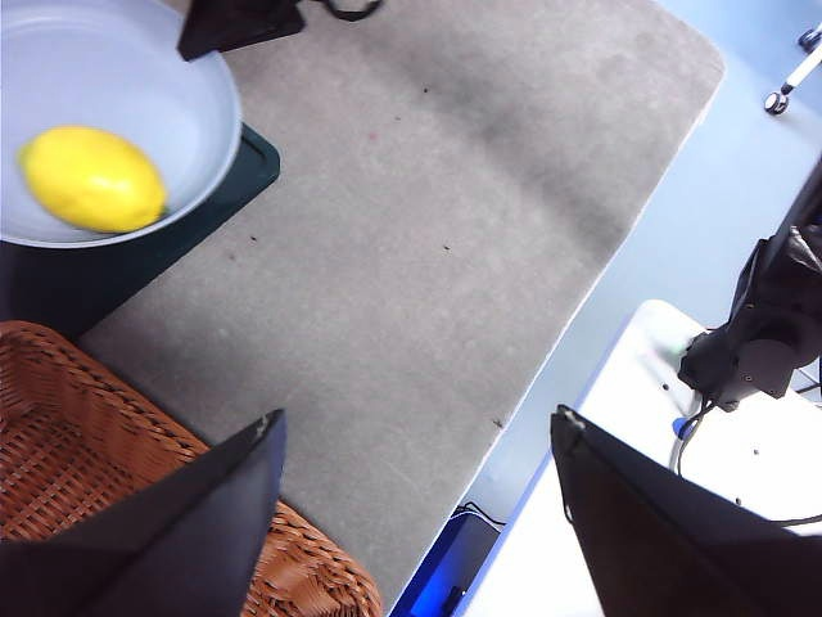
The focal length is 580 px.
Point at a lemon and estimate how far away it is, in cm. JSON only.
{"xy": [94, 178], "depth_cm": 36.1}
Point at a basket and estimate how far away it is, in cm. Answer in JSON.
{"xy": [90, 450], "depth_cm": 37.8}
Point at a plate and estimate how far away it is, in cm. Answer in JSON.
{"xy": [117, 77], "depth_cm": 41.1}
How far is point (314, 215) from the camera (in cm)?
50.7
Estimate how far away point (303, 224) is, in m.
0.501
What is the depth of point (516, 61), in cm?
66.3
